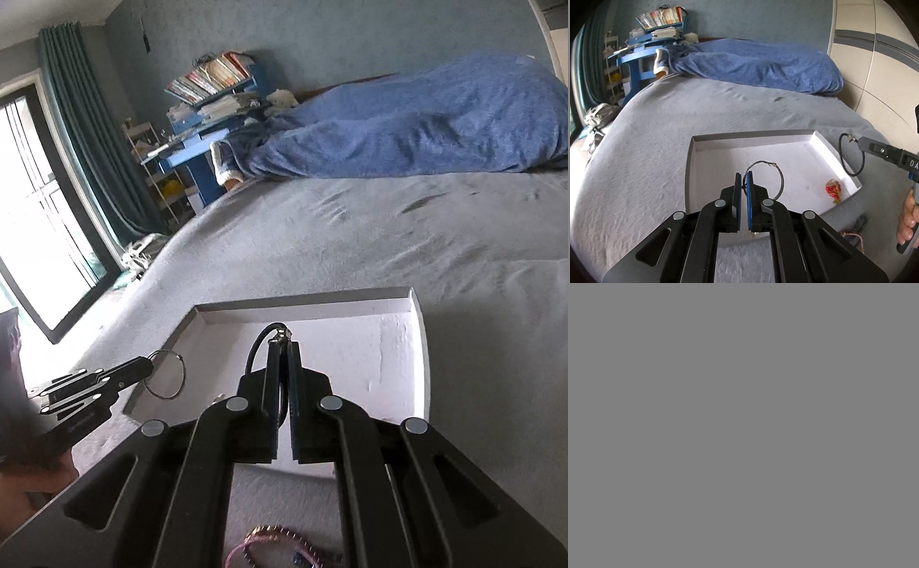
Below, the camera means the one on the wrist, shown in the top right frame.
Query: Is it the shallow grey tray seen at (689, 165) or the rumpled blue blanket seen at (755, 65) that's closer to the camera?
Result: The shallow grey tray
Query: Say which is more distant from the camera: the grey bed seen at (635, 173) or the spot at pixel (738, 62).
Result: The spot at pixel (738, 62)
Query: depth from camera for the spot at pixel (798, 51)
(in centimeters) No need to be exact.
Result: ~83 cm
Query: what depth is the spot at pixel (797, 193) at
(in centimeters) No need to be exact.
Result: ~20 cm
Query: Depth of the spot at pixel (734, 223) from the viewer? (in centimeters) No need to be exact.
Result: ~7 cm
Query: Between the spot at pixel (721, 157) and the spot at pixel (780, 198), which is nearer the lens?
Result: The spot at pixel (780, 198)
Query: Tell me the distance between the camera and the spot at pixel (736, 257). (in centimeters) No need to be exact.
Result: ~12 cm
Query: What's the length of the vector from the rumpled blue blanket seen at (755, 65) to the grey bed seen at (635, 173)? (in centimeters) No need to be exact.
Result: ~86 cm
